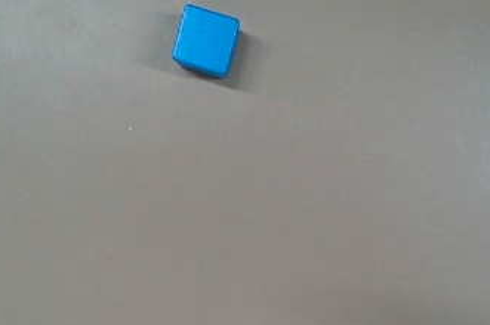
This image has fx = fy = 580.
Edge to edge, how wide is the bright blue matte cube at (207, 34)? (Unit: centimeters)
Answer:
5.1
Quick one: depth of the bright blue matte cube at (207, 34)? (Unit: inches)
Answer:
19.9
